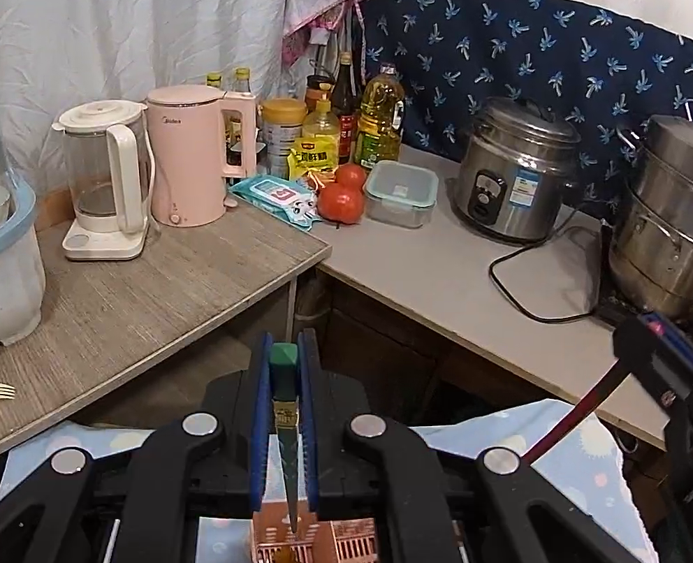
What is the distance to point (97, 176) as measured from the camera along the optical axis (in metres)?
0.619

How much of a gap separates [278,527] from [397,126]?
0.909 metres

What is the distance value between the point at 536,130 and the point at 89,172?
0.818 metres

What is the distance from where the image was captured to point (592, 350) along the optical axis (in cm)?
64.2

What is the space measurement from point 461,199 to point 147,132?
636 mm

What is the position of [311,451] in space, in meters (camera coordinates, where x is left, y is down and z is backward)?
(0.006, 0.033, -0.079)

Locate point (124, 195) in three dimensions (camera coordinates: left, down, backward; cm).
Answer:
(32.6, -12.3, -56.4)

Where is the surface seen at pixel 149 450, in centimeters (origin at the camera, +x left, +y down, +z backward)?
(3.4, 3.2, -6.8)

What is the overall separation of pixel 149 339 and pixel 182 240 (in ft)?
0.758

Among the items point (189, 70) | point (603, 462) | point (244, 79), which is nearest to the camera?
point (603, 462)

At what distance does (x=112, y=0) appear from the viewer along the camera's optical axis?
1.815ft

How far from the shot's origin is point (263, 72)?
921 mm

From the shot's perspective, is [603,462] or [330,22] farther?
[330,22]

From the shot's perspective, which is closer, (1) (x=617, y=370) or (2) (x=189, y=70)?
(1) (x=617, y=370)

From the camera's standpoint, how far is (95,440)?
412 mm

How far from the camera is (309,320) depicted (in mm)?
982

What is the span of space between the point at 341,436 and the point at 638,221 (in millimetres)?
758

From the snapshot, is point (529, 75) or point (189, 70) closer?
point (189, 70)

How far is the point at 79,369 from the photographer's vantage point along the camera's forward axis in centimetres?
44.4

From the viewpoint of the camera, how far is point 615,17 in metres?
0.704

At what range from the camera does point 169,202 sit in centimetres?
69.3

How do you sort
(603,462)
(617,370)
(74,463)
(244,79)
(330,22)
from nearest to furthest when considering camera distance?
1. (74,463)
2. (617,370)
3. (603,462)
4. (244,79)
5. (330,22)

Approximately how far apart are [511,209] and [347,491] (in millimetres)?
834
